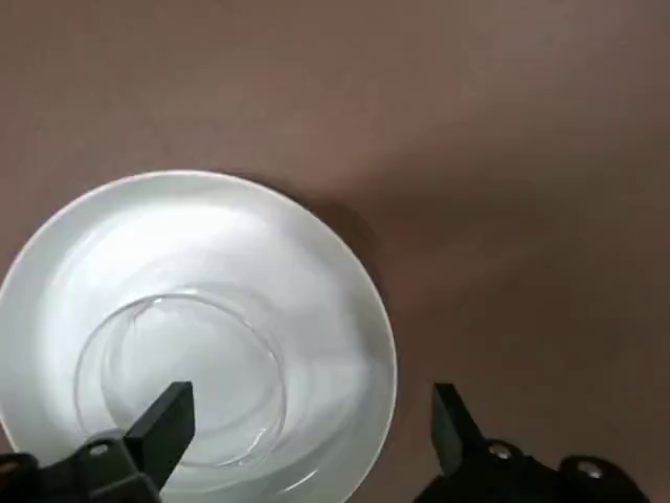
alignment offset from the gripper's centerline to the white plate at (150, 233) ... left by 7.5 cm and up by 5.8 cm
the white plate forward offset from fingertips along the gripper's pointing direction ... 3.1 cm
